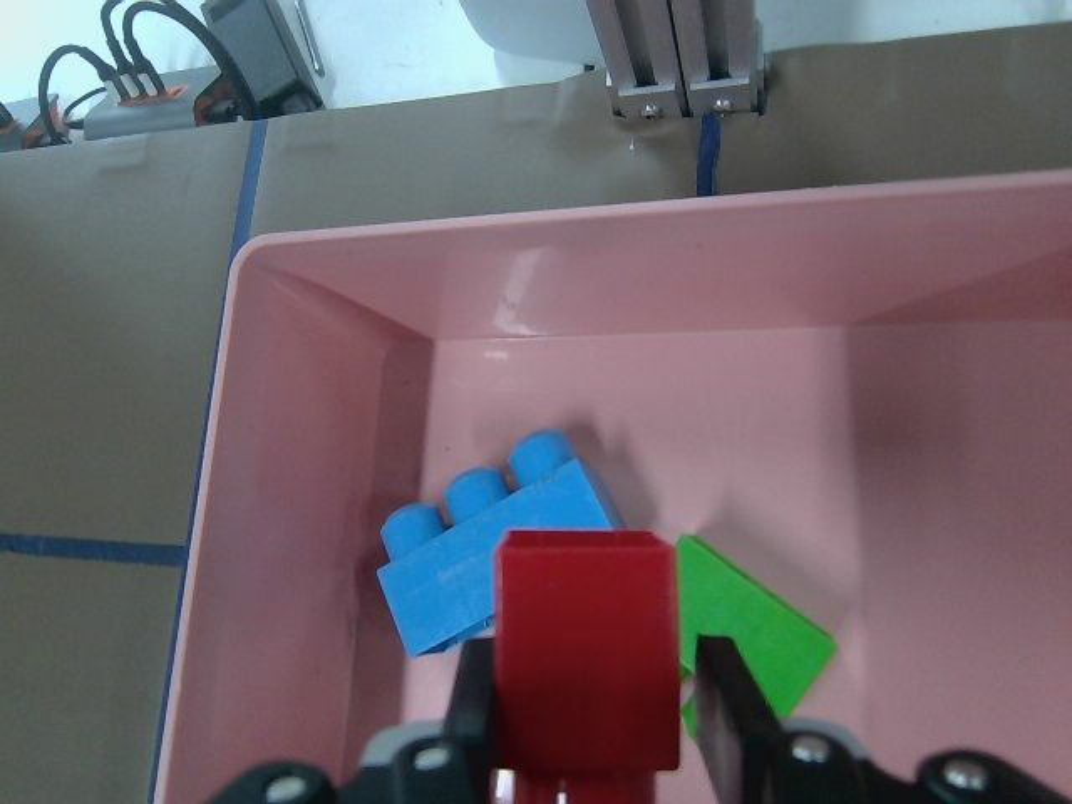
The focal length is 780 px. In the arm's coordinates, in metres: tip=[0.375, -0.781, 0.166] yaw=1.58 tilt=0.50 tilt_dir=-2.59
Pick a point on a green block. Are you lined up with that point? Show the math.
Green block: pixel (788, 649)
Where the gripper would land: (596, 682)
Error right in the image ~ 0.040 m
Error up in the image ~ 0.005 m
Image right, in the arm's axes = (cos(yaw), sin(yaw)) = (cos(1.58), sin(1.58)) = (-0.009, 1.000)
Image up, in the arm's axes = (-sin(yaw), cos(yaw)) = (-1.000, -0.009)
Move = error right * image right + error up * image up = 0.040 * (-0.009, 1.000) + 0.005 * (-1.000, -0.009) = (-0.005, 0.040) m
Goal = tip + move = (0.375, -0.781) + (-0.005, 0.040) = (0.370, -0.741) m
Distance to move = sqrt((-0.005)**2 + 0.040**2) = 0.040 m
Lined up (within 0.02 m)? 0.040 >= 0.02, so no
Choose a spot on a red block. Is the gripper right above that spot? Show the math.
Red block: pixel (587, 598)
Where the gripper would land: (596, 682)
Error right in the image ~ 0.005 m
Error up in the image ~ 0.015 m
Image right, in the arm's axes = (cos(yaw), sin(yaw)) = (cos(1.58), sin(1.58)) = (-0.009, 1.000)
Image up, in the arm's axes = (-sin(yaw), cos(yaw)) = (-1.000, -0.009)
Move = error right * image right + error up * image up = 0.005 * (-0.009, 1.000) + 0.015 * (-1.000, -0.009) = (-0.015, 0.005) m
Goal = tip + move = (0.375, -0.781) + (-0.015, 0.005) = (0.360, -0.776) m
Distance to move = sqrt((-0.015)**2 + 0.005**2) = 0.016 m
Lined up (within 0.02 m)? 0.016 < 0.02, so yes
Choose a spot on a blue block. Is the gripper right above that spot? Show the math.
Blue block: pixel (438, 582)
Where the gripper would land: (596, 682)
Error right in the image ~ -0.089 m
Error up in the image ~ 0.033 m
Image right, in the arm's axes = (cos(yaw), sin(yaw)) = (cos(1.58), sin(1.58)) = (-0.009, 1.000)
Image up, in the arm's axes = (-sin(yaw), cos(yaw)) = (-1.000, -0.009)
Move = error right * image right + error up * image up = -0.089 * (-0.009, 1.000) + 0.033 * (-1.000, -0.009) = (-0.032, -0.089) m
Goal = tip + move = (0.375, -0.781) + (-0.032, -0.089) = (0.343, -0.870) m
Distance to move = sqrt((-0.032)**2 + (-0.089)**2) = 0.095 m
Lined up (within 0.02 m)? 0.095 >= 0.02, so no
